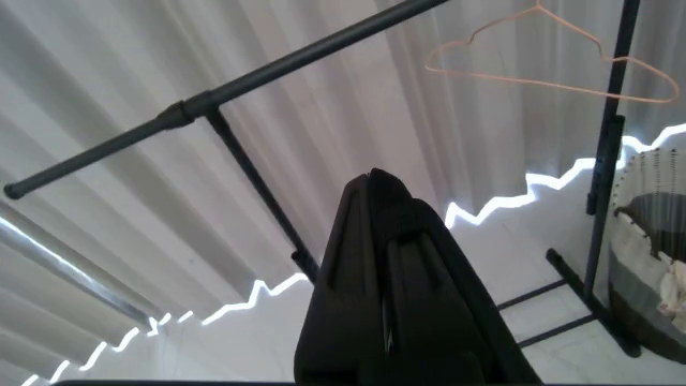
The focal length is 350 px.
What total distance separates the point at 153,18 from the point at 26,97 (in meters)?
0.403

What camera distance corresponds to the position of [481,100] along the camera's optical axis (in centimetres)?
125.1

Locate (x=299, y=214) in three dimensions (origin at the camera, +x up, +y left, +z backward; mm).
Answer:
(-84, 173, -1448)

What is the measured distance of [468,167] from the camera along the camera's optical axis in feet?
4.656

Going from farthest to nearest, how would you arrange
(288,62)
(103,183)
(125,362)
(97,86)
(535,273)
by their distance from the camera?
(125,362) → (535,273) → (103,183) → (97,86) → (288,62)

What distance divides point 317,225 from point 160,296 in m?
0.803

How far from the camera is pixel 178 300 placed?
1624mm

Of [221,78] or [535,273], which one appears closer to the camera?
[221,78]

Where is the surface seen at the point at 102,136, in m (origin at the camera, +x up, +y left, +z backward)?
(0.175, 0.722, -1.047)

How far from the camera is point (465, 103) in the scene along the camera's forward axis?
124.4 cm

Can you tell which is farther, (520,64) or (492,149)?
(492,149)

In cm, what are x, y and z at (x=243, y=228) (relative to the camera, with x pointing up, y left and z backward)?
(-14.1, 40.1, -143.7)

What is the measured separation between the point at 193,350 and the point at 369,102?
1.346 meters

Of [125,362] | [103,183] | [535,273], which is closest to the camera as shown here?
[103,183]

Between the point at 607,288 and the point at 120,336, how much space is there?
2.078 metres

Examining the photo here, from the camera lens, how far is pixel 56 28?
2.760 ft

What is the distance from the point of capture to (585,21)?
1.136m

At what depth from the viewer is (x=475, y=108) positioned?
1.269 meters

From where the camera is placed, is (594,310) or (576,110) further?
(576,110)

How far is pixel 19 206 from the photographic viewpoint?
1145 mm

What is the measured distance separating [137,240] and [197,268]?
0.272 m

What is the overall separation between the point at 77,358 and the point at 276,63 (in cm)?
204.5

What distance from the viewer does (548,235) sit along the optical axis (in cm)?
139.6
